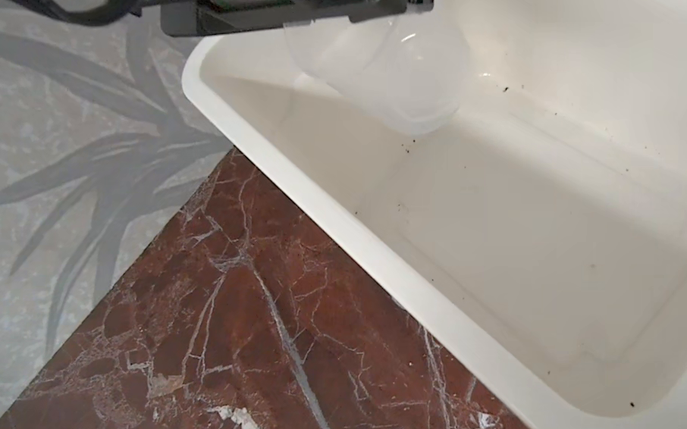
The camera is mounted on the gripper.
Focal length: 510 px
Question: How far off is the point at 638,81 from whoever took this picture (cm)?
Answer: 32.3

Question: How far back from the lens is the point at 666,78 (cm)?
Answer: 30.3

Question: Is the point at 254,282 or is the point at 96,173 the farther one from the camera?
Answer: point at 96,173

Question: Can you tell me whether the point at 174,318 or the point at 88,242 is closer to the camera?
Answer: point at 174,318

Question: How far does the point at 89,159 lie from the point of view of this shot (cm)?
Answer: 55.0

